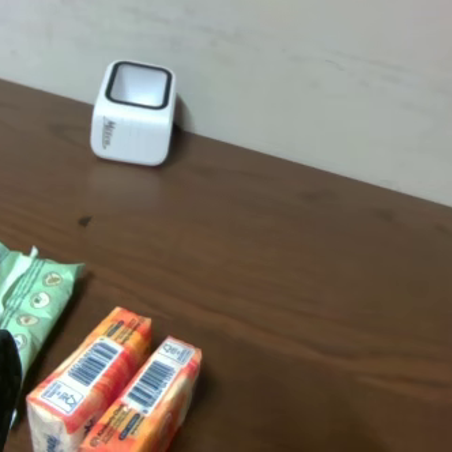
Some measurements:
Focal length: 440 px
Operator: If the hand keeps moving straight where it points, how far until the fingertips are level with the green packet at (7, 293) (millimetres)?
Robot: approximately 161 millimetres
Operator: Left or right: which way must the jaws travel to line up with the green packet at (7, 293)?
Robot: left
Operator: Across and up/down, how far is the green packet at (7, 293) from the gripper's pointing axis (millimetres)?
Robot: 147 millimetres to the left, 98 millimetres down
